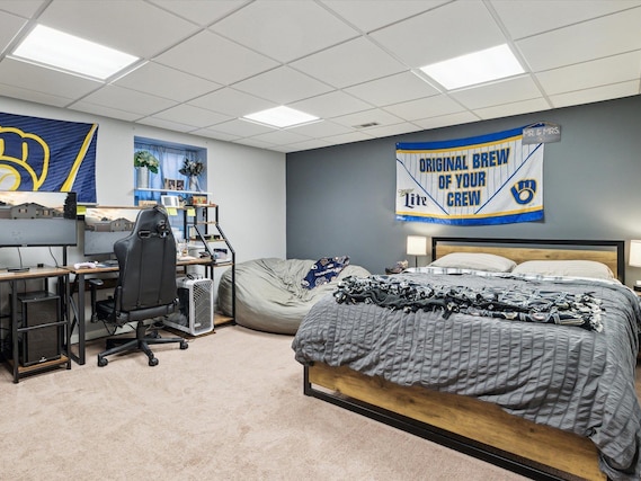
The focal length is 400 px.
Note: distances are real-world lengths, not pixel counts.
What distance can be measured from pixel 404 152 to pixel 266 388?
3.41 m

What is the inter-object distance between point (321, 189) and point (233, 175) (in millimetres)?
1309

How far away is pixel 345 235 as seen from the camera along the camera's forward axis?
18.7 feet

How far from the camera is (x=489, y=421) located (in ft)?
6.46

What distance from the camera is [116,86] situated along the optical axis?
123 inches

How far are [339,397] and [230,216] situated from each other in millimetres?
3397

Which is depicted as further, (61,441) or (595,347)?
(61,441)

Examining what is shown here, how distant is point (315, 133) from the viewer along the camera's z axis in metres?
4.91

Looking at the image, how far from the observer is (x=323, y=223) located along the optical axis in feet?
19.4

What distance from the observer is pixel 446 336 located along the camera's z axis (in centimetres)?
211

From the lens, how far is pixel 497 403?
186 cm

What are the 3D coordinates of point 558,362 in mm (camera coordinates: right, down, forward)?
(1059, 543, 1805)

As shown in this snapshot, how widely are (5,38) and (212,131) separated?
2461mm

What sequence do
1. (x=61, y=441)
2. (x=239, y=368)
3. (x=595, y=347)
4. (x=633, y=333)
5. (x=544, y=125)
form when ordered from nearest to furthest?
1. (x=595, y=347)
2. (x=61, y=441)
3. (x=633, y=333)
4. (x=239, y=368)
5. (x=544, y=125)

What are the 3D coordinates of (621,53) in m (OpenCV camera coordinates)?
(1.98, -1.24, 2.69)

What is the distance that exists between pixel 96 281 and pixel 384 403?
8.61ft

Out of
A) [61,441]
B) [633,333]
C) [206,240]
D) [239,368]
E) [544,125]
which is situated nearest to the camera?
[61,441]

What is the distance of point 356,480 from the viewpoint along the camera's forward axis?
6.06 ft

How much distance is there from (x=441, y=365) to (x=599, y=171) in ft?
9.77

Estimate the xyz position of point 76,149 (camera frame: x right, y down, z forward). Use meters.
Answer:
(-2.44, -0.91, 3.85)

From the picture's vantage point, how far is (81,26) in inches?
86.2

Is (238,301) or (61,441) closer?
(61,441)

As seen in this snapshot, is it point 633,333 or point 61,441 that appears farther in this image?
point 633,333
